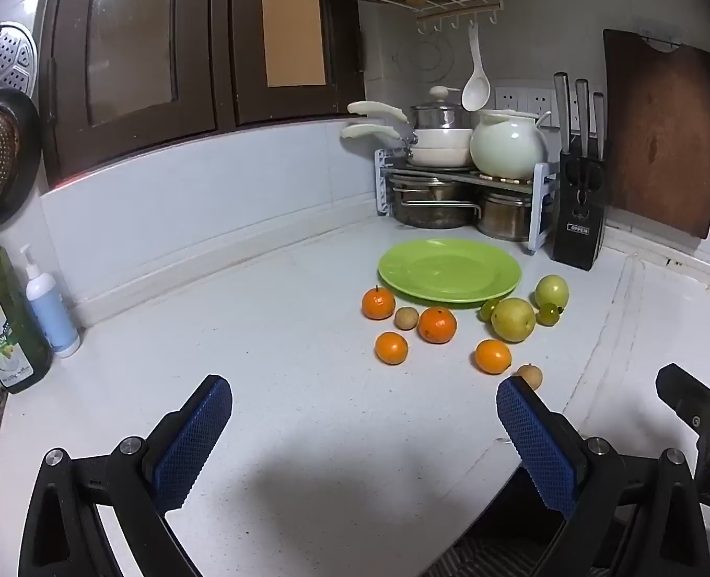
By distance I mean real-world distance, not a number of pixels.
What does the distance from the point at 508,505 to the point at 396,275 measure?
34.4 cm

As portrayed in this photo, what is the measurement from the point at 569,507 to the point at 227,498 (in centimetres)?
23.6

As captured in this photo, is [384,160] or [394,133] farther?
[384,160]

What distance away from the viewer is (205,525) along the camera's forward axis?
0.565 ft

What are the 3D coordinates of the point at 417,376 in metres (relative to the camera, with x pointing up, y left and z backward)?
(-0.086, -0.061, -0.305)

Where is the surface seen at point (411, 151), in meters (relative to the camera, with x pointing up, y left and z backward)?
(0.303, -0.125, -0.658)

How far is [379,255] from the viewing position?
1.894 ft

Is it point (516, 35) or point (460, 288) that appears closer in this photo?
point (460, 288)

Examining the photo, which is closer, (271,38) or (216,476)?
(216,476)

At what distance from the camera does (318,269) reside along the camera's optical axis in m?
0.542

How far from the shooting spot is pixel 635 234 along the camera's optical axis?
0.489 meters

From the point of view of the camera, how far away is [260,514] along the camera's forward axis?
0.185 m

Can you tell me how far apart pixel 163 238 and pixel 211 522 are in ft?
1.578

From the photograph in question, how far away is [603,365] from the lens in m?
0.269

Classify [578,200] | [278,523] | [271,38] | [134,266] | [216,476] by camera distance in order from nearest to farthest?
[278,523], [216,476], [578,200], [134,266], [271,38]

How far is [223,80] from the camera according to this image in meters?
0.512

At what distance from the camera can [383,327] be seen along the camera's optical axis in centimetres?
38.3

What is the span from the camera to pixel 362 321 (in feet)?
1.303

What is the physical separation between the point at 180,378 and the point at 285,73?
65.2cm

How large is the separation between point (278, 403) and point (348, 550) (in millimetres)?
157

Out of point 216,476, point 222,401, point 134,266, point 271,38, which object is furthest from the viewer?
point 271,38

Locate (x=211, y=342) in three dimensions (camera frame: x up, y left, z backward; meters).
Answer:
(-0.069, 0.184, -0.379)

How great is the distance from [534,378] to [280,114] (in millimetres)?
680
